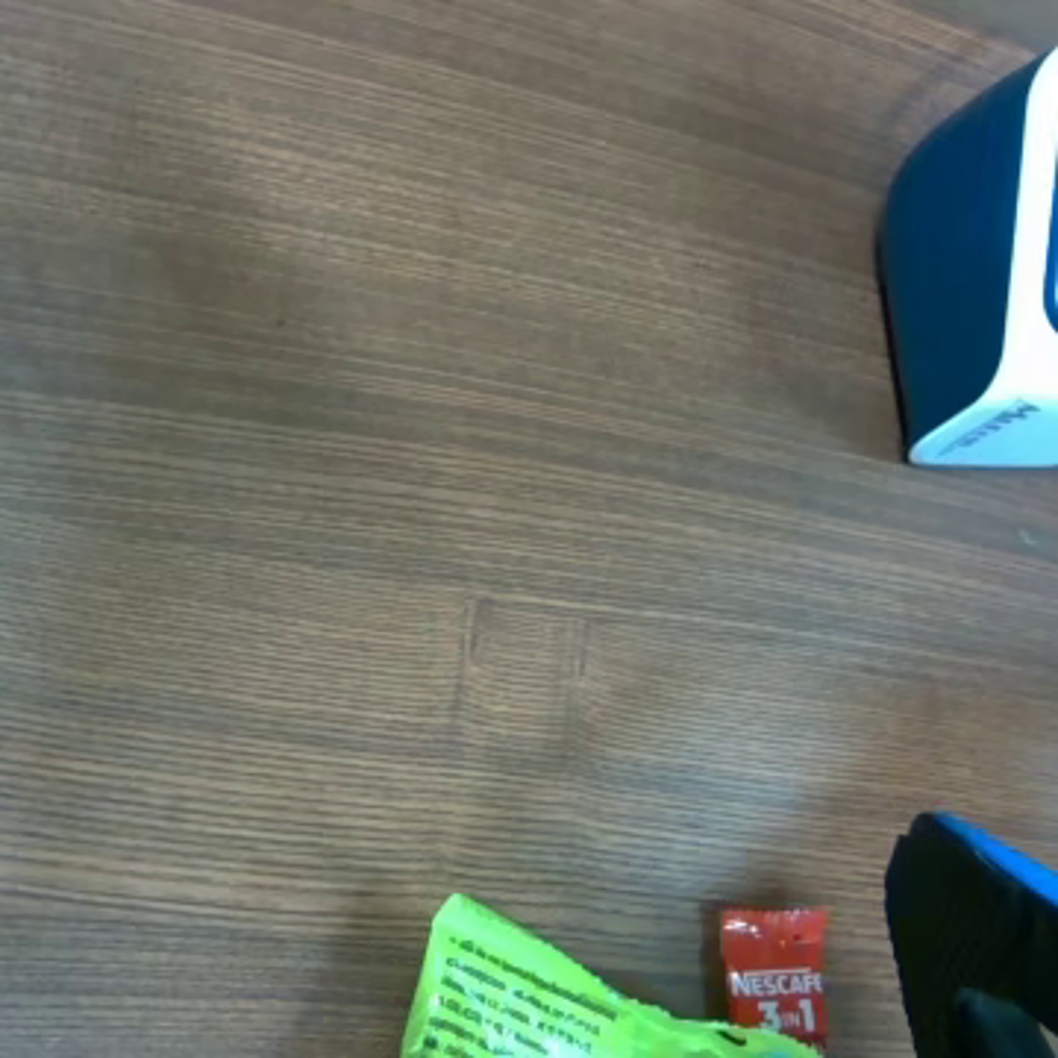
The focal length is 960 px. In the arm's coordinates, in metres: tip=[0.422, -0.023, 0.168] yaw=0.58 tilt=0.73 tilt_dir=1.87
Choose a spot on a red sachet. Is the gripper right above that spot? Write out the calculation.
Red sachet: at (774, 938)
Spot straight below the gripper: (258, 802)
Offset right in the picture ≈ 0.157 m
Offset up in the picture ≈ -0.041 m
Picture right, in the arm's axes = (cos(yaw), sin(yaw)) = (cos(0.58), sin(0.58)) = (0.836, 0.548)
Picture up, in the arm's axes = (-sin(yaw), cos(yaw)) = (-0.548, 0.836)
Move = offset right · picture right + offset up · picture up = 0.157 · (0.836, 0.548) + (-0.041) · (-0.548, 0.836) = (0.154, 0.052) m
Target = tip + move = (0.422, -0.023) + (0.154, 0.052) = (0.576, 0.029) m
Distance to move = √(0.154² + 0.052²) = 0.163 m
Lined up (within 0.02 m)? 0.163 ≥ 0.02, so no
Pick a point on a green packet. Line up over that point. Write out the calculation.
Green packet: at (512, 1000)
Spot straight below the gripper: (258, 802)
Offset right in the picture ≈ 0.066 m
Offset up in the picture ≈ -0.049 m
Picture right, in the arm's axes = (cos(yaw), sin(yaw)) = (cos(0.58), sin(0.58)) = (0.836, 0.548)
Picture up, in the arm's axes = (-sin(yaw), cos(yaw)) = (-0.548, 0.836)
Move = offset right · picture right + offset up · picture up = 0.066 · (0.836, 0.548) + (-0.049) · (-0.548, 0.836) = (0.082, -0.005) m
Target = tip + move = (0.422, -0.023) + (0.082, -0.005) = (0.504, -0.028) m
Distance to move = √(0.082² + (-0.005)²) = 0.082 m
Lined up before the move (within 0.02 m)? 0.082 ≥ 0.02, so no
